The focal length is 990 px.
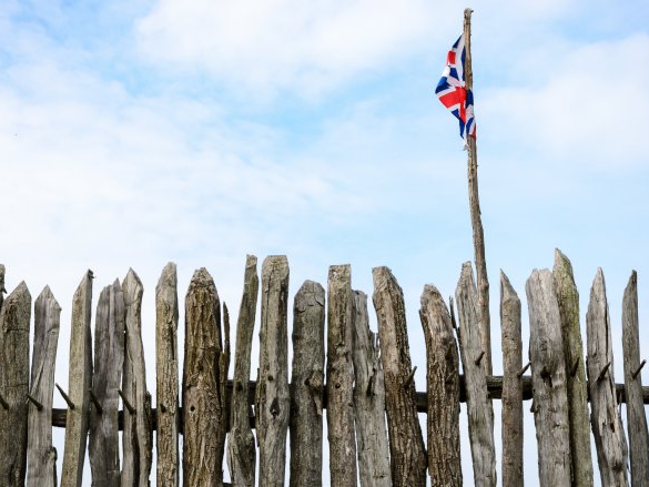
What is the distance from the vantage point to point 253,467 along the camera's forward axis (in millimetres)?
7165

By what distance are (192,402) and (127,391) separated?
558 millimetres

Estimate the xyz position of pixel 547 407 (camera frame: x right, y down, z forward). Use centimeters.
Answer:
(168, 124, 751)

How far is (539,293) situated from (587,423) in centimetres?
104

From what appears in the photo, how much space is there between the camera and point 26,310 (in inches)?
297

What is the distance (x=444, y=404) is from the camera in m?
7.28

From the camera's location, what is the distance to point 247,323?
7.28m

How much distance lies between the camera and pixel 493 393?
25.1ft

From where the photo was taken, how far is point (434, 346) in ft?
24.3

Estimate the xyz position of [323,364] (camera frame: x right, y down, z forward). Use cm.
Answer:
(-1, 90, 736)

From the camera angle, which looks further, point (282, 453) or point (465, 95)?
point (465, 95)

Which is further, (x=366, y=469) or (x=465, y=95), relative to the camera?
(x=465, y=95)

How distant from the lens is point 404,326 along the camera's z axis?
7462 millimetres

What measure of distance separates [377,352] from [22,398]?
8.83ft

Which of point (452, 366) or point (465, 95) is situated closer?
point (452, 366)

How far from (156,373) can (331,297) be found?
1.40 metres

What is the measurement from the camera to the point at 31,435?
24.2ft

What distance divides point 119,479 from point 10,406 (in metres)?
0.99

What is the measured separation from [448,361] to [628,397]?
1.52m

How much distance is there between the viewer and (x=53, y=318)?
7.59m

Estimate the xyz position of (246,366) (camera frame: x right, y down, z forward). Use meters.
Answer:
(-0.57, 0.90, 7.26)
